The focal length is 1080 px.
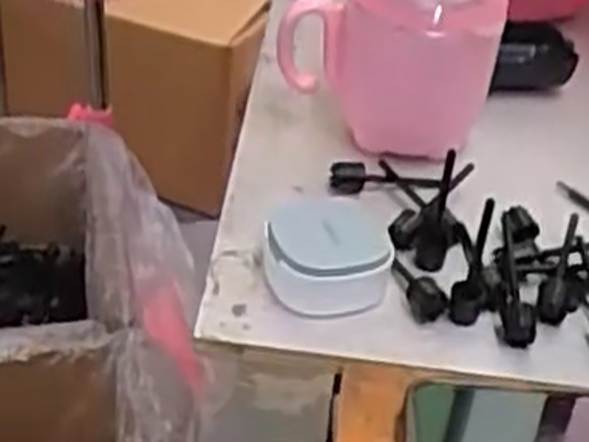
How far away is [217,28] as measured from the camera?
1567mm

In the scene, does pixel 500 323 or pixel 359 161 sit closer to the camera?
pixel 500 323

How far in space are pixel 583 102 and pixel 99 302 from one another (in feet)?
1.45

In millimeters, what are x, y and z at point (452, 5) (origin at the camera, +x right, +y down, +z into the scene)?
(78, -107, 535)

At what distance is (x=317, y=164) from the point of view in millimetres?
575

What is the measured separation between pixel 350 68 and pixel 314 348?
178mm

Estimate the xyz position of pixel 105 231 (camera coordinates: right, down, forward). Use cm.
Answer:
(-16.8, 0.9, 96.1)

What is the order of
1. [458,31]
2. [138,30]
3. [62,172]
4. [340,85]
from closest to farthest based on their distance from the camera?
[458,31] < [340,85] < [62,172] < [138,30]

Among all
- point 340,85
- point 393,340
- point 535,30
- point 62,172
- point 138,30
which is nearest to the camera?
point 393,340

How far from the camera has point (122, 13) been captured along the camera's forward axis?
1585 millimetres

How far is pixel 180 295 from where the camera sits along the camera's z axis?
1105mm

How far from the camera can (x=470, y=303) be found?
0.47 meters

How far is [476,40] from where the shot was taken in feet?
1.74

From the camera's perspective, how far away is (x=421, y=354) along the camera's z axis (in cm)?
45.7

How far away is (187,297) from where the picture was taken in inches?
43.75

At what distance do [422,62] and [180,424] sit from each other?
339 mm

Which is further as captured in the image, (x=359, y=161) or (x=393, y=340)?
(x=359, y=161)

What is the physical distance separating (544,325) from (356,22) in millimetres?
180

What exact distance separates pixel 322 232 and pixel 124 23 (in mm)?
1208

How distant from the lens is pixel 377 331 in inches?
18.48

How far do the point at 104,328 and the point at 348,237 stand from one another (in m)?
0.40

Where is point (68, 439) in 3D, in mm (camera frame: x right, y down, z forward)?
(-173, 168, 825)
